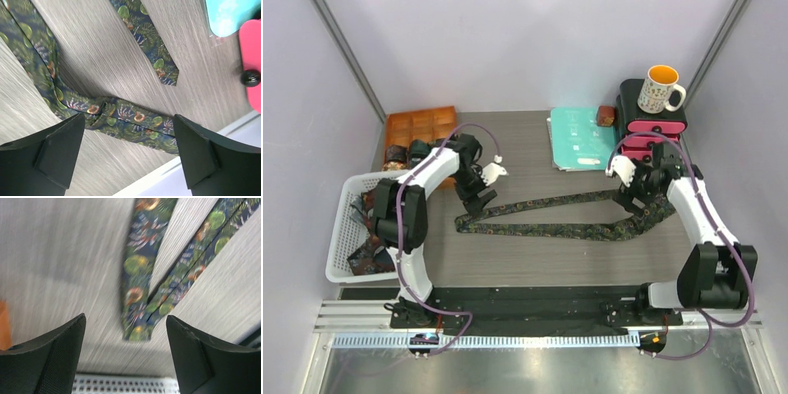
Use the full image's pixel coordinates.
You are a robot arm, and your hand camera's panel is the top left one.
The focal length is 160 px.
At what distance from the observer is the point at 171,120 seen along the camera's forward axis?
0.300 m

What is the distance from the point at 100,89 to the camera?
24.9 cm

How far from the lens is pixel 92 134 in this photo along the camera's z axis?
0.903 ft

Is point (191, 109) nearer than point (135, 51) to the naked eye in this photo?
No

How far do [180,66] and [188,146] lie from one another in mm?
183

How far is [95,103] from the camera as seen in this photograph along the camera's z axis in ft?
0.750

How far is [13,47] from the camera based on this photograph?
0.658ft

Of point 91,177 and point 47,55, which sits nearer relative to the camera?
point 47,55

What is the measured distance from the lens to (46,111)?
242 mm

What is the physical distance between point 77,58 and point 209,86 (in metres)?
0.236

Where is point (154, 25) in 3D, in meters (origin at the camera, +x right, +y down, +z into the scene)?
(0.034, -0.106, 0.231)

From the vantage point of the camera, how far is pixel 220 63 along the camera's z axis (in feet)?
0.922

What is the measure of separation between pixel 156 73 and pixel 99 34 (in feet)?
0.347

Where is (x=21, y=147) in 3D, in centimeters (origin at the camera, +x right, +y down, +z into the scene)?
(-4.6, 2.1, 6.7)

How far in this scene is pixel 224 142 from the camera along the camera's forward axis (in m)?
0.081

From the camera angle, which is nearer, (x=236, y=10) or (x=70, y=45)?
(x=70, y=45)

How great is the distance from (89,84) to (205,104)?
21.9cm
